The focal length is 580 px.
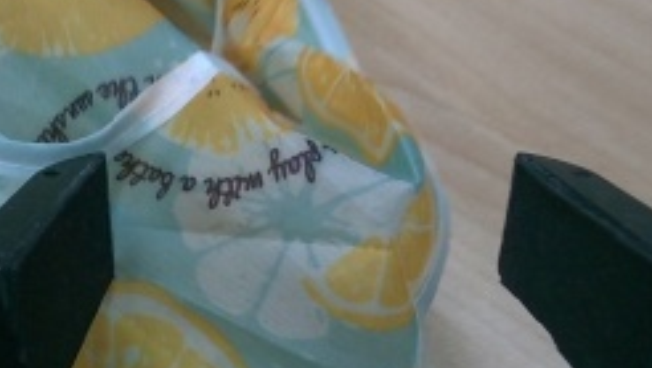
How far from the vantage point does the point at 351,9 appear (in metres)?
0.210

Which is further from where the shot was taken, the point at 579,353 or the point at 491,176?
the point at 491,176

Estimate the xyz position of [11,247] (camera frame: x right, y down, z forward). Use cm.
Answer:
(-3.8, 0.8, 6.6)

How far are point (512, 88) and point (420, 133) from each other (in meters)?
0.034

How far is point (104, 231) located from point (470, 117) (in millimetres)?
127

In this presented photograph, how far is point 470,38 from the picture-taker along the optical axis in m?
0.200

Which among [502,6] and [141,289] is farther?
[502,6]

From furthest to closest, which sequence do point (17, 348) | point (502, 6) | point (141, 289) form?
1. point (502, 6)
2. point (141, 289)
3. point (17, 348)

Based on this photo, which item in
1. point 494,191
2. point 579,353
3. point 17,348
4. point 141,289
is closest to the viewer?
point 17,348

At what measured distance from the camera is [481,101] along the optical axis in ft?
0.619

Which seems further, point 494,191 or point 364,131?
point 494,191

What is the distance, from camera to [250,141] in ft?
0.399

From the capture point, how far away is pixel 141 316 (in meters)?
0.112

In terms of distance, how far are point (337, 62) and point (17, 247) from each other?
9.6 centimetres

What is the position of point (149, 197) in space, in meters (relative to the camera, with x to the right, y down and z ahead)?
(-0.038, 0.003, 0.121)

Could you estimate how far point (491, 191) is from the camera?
175mm

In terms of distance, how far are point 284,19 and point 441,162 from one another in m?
0.064

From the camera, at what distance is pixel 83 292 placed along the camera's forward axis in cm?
8.6

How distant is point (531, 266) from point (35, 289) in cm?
7.5

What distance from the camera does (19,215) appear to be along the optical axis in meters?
0.074

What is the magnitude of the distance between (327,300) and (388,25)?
0.414 ft

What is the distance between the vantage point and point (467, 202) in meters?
0.174

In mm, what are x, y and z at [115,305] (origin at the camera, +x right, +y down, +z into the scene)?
(-42, 24, 112)
